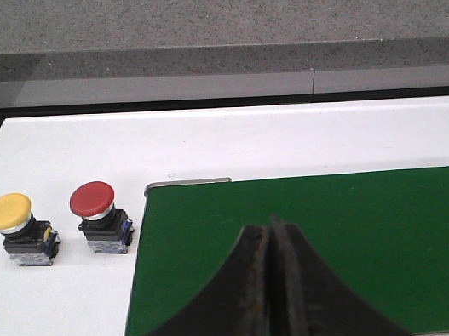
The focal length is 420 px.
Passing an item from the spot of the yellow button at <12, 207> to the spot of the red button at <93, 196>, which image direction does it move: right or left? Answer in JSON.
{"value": "right"}
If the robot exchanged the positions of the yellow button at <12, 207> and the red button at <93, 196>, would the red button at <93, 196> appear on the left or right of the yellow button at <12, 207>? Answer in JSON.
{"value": "left"}
